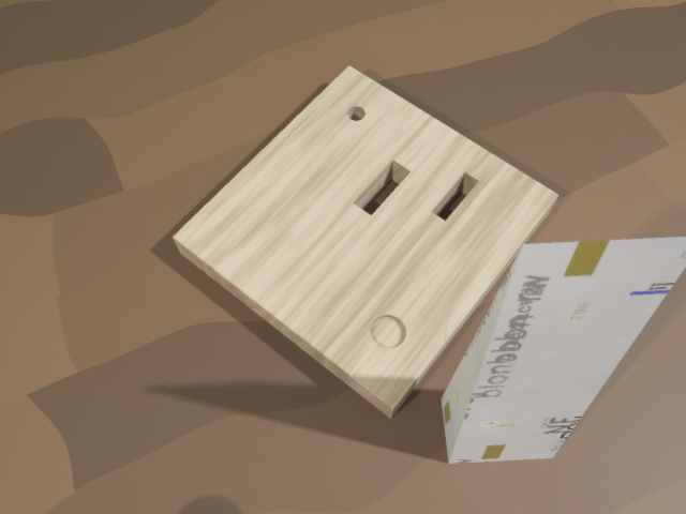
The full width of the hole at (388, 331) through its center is 0.017 m.
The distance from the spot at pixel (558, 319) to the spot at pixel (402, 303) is 0.123 m.
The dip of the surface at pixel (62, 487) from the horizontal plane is 0 deg.
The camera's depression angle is 64 deg.
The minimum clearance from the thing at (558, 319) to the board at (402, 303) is 0.013 m.
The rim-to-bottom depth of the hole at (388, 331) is 0.003 m.
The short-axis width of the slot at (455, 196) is 0.009 m.
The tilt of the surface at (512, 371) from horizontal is 80 deg.
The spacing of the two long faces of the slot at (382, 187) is 0.012 m.
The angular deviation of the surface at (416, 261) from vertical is 90 deg.
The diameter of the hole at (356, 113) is 0.010 m.
